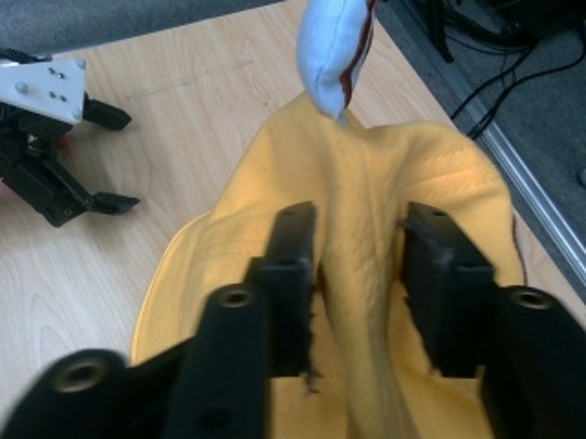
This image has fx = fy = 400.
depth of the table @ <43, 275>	362 mm.
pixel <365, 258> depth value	89 mm.
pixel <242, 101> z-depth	458 mm.
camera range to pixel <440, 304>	74 mm.
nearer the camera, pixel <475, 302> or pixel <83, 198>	Pixel <475, 302>.
